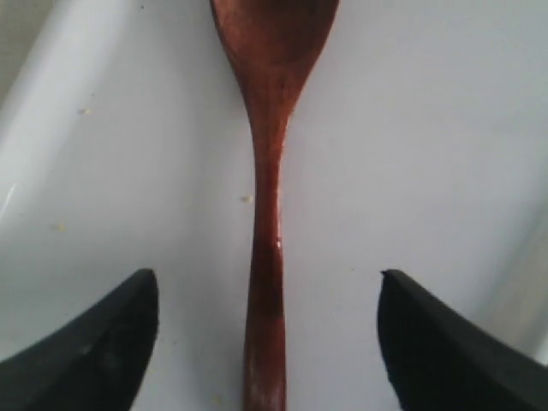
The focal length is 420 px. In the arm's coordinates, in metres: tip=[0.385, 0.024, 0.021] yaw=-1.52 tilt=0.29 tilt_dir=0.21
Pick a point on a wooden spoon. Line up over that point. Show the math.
Wooden spoon: at (267, 215)
Where the gripper would land: (272, 279)
Offset right in the picture ≈ -0.002 m
Offset up in the picture ≈ 0.021 m
Picture right, in the arm's axes = (cos(yaw), sin(yaw)) = (cos(-1.52), sin(-1.52)) = (0.051, -0.999)
Picture up, in the arm's axes = (-sin(yaw), cos(yaw)) = (0.999, 0.051)
Move = offset right × picture right + offset up × picture up = -0.002 × (0.051, -0.999) + 0.021 × (0.999, 0.051) = (0.021, 0.003) m
New position = tip + move = (0.385, 0.024) + (0.021, 0.003) = (0.406, 0.027) m
Length of the move = √(0.021² + 0.003²) = 0.021 m
Lined up to begin with (within 0.02 m)? 0.021 ≥ 0.02, so no
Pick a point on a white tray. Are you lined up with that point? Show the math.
White tray: at (428, 128)
Where the gripper would land: (272, 279)
Offset right in the picture ≈ 0.052 m
Offset up in the picture ≈ 0.051 m
Picture right, in the arm's axes = (cos(yaw), sin(yaw)) = (cos(-1.52), sin(-1.52)) = (0.051, -0.999)
Picture up, in the arm's axes = (-sin(yaw), cos(yaw)) = (0.999, 0.051)
Move = offset right × picture right + offset up × picture up = 0.052 × (0.051, -0.999) + 0.051 × (0.999, 0.051) = (0.054, -0.049) m
New position = tip + move = (0.385, 0.024) + (0.054, -0.049) = (0.439, -0.025) m
Length of the move = √(0.054² + (-0.049)²) = 0.073 m
Lined up (within 0.02 m)? 0.073 ≥ 0.02, so no
